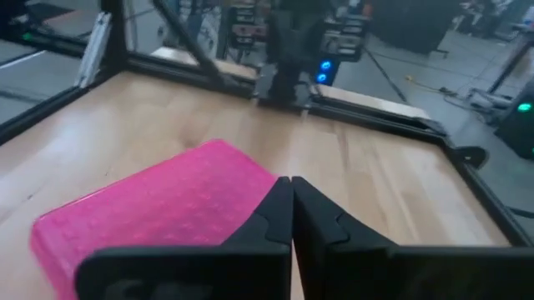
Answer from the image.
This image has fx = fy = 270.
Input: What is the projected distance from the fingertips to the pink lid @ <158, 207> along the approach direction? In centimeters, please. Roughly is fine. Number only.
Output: 11
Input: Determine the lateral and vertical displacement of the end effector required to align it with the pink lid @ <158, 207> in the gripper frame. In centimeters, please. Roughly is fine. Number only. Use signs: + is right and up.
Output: (-11, -8)
